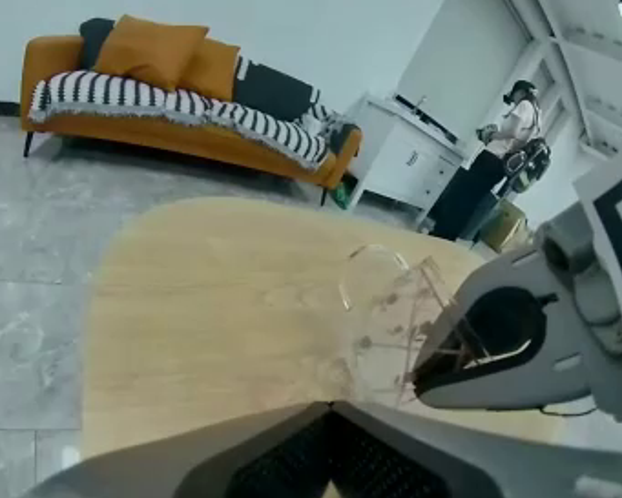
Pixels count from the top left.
camera range to the orange sofa at 186,101 (inches) = 44.0
farther item, pixel 518,50 vs the table at 207,318 = pixel 518,50
camera depth of pixel 239,15 (inches) = 53.7
proximity winner pixel 188,305 vs pixel 431,50 = pixel 188,305
